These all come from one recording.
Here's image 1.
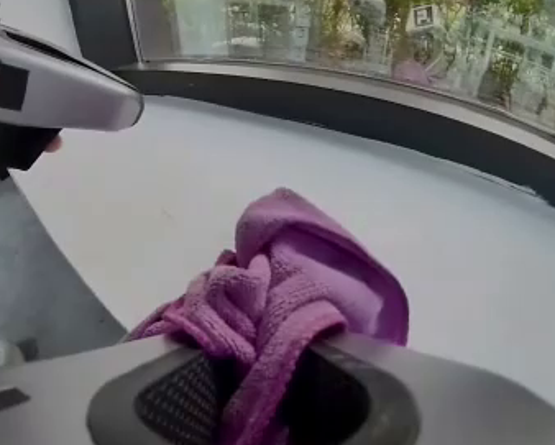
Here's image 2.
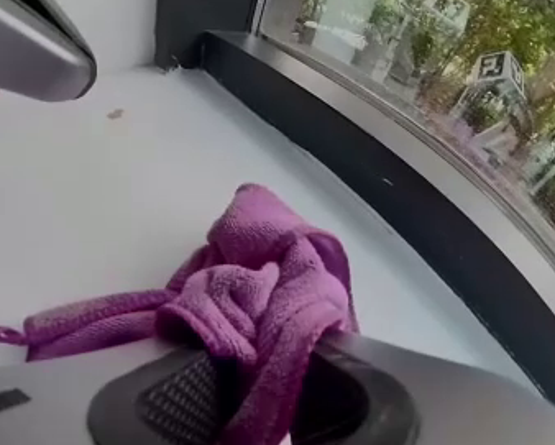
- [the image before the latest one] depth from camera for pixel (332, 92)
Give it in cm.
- 26.2 centimeters
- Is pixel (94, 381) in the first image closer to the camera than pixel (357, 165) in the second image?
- yes
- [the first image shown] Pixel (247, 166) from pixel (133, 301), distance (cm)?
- 15.8 centimeters
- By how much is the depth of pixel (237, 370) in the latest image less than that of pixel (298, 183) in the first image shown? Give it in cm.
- 13.9 centimeters
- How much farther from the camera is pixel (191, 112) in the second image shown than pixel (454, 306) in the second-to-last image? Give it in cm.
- 8.0 centimeters
